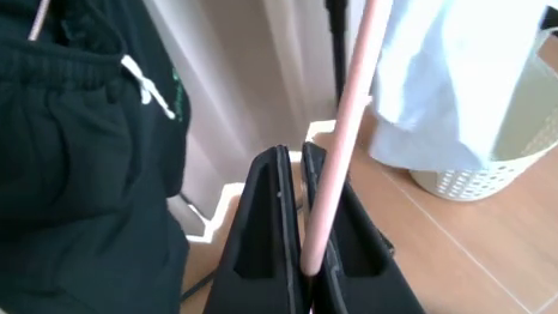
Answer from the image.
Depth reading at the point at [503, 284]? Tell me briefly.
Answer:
I'd say 42.4 in.
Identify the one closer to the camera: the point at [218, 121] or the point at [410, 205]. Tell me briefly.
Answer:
The point at [218, 121] is closer.
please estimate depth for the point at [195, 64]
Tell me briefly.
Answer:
33.6 in or so.
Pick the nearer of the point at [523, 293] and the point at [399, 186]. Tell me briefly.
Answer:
Going with the point at [523, 293].
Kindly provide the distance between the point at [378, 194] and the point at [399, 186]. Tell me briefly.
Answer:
Roughly 2.9 in.
